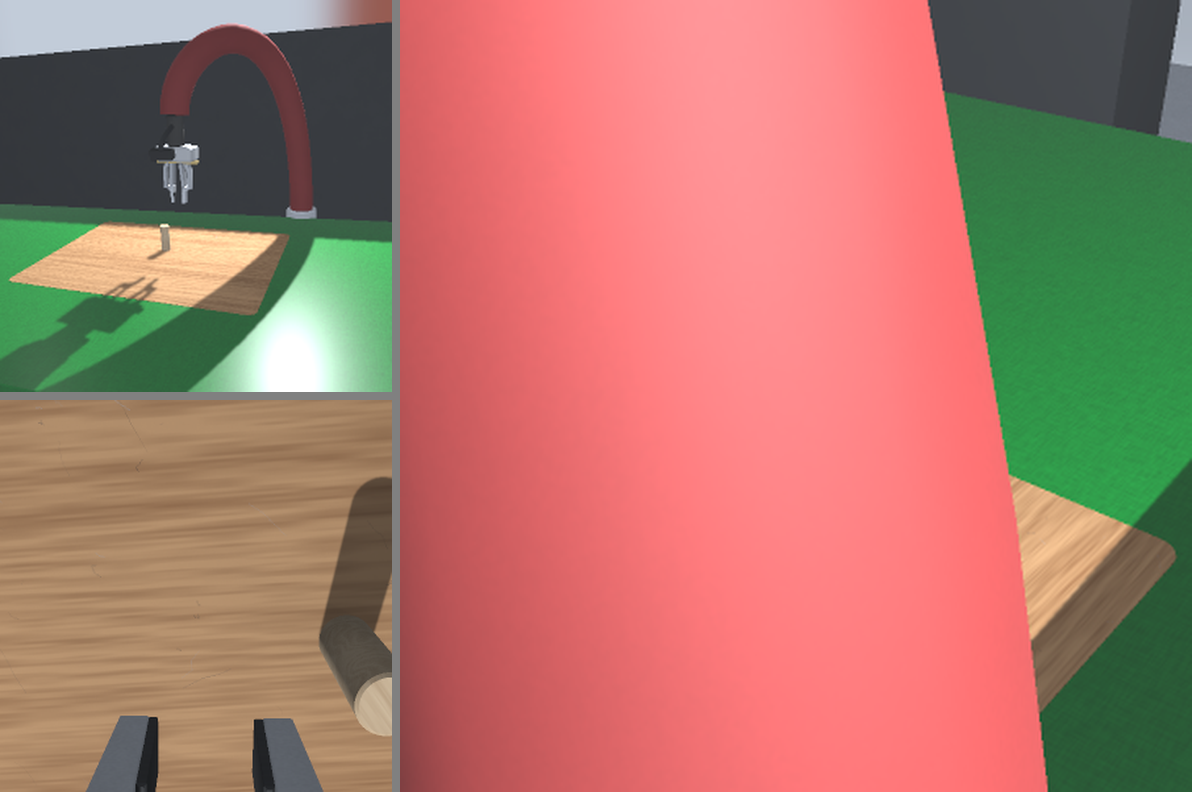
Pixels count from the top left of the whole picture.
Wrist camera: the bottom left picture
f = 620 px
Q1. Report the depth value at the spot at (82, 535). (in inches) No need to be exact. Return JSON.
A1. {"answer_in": 10}

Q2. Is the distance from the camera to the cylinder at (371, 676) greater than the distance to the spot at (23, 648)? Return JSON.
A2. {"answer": false}

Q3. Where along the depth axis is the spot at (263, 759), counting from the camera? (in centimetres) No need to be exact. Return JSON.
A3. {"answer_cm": 11}

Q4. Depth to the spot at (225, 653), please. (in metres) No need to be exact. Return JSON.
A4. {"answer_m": 0.27}

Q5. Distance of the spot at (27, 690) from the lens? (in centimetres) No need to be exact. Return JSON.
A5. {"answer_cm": 28}

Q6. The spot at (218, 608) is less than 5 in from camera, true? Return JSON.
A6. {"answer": false}

